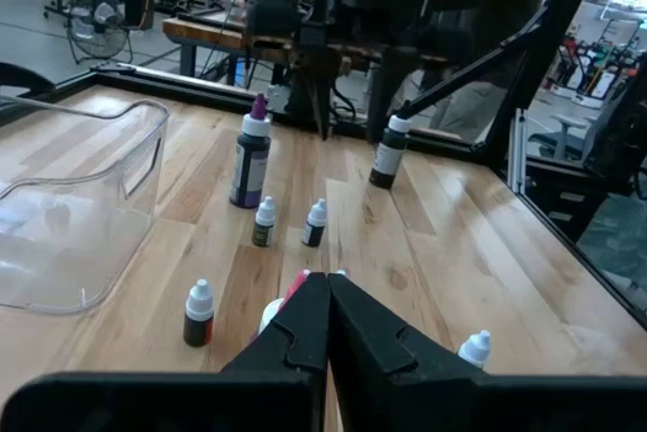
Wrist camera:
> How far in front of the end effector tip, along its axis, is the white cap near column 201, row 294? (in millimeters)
123 millimeters
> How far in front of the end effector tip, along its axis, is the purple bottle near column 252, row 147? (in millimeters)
304 millimeters
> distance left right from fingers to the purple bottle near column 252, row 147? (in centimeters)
Left by 5.4 centimeters
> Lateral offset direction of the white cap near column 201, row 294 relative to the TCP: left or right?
Left
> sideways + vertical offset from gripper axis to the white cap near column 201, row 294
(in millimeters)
Left by 70 millimeters and down by 70 millimeters
